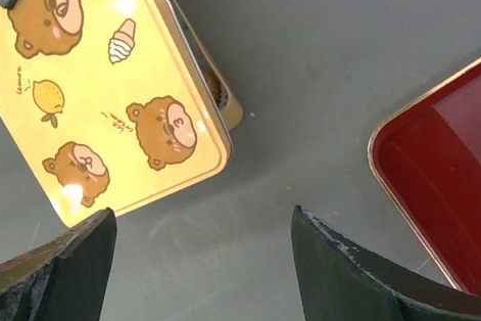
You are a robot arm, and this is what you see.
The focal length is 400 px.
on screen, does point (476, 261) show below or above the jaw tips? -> below
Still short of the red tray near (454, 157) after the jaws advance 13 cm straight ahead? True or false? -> false
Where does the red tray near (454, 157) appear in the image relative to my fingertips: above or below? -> above
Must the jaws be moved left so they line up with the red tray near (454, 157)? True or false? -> false
